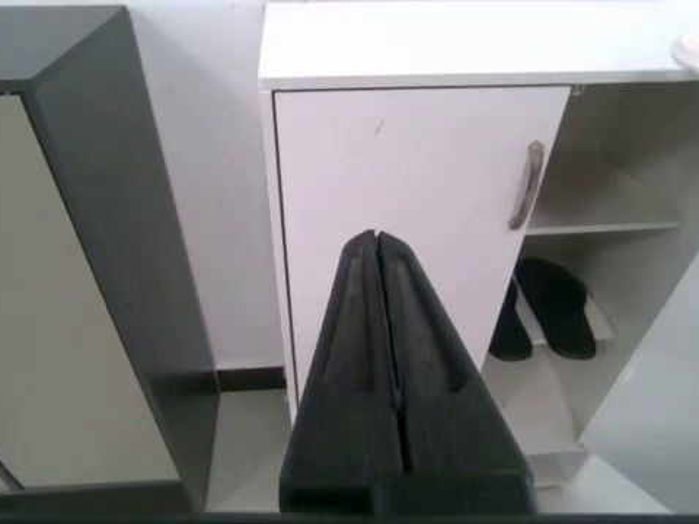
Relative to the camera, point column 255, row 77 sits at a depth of 639 mm.
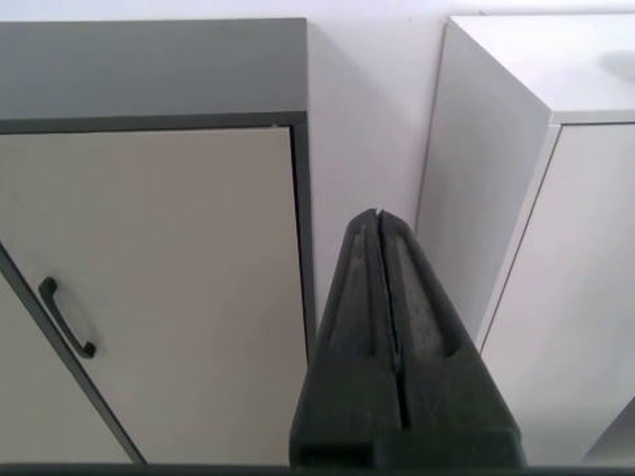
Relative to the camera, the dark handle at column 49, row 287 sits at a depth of 381 mm.
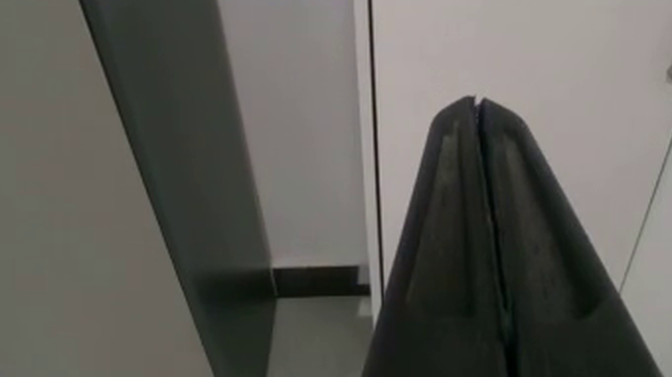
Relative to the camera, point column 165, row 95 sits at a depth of 582 mm.
